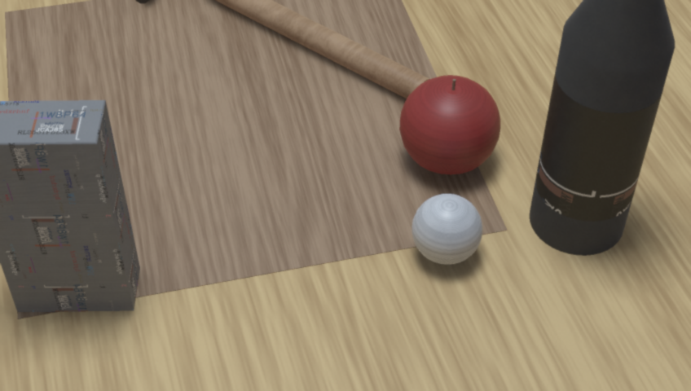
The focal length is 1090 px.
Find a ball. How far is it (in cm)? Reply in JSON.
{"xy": [446, 229], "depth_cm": 81.1}
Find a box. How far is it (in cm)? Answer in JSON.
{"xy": [63, 209], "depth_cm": 73.5}
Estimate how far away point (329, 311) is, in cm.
81.8
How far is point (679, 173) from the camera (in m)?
0.920
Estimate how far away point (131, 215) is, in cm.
88.4
